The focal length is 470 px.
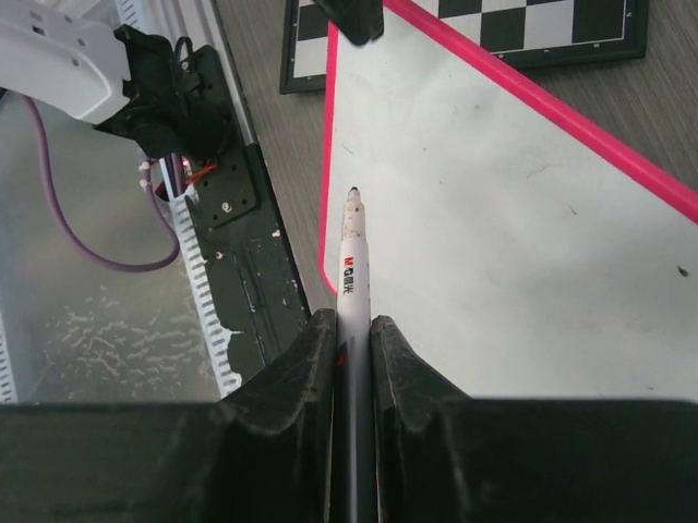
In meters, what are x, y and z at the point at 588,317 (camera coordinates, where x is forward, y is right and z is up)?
(0.212, 0.110, -0.026)

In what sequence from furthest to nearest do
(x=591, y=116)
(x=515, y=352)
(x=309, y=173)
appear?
(x=309, y=173) → (x=591, y=116) → (x=515, y=352)

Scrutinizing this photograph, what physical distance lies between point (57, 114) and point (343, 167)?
0.54 meters

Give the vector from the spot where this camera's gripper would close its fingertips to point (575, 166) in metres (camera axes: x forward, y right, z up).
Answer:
(0.023, 0.082, 0.055)

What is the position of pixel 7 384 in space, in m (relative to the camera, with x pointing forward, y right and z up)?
(0.654, -0.469, -0.169)

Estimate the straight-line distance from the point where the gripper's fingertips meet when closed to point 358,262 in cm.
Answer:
2.0

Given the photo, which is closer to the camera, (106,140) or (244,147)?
(244,147)

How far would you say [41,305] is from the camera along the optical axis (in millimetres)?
632

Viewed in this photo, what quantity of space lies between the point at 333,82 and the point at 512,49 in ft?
0.66

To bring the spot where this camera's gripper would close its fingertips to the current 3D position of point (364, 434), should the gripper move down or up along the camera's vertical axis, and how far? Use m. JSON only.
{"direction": "down", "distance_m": 0.018}

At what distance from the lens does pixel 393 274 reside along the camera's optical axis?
12.45 inches

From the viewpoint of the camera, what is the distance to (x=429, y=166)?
234 mm

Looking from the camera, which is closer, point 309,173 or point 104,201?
point 309,173

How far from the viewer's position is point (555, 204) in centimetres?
18.9

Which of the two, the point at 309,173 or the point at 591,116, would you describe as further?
the point at 309,173

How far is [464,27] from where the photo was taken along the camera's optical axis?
394 millimetres

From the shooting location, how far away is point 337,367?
0.395ft

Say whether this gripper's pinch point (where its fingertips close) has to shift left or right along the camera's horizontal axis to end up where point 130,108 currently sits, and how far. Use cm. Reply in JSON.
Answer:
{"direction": "left", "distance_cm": 17.7}

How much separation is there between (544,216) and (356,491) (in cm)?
14.7

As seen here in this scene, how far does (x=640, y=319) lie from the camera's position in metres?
0.19

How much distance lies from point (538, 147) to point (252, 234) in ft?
1.19

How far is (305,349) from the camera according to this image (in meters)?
0.11

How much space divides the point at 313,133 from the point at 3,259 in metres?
0.51

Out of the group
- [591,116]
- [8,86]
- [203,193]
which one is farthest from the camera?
[203,193]

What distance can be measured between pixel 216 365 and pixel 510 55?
16.23 inches

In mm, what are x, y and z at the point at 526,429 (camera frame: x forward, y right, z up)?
(33, 12, -12)

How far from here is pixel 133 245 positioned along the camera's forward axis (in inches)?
22.41
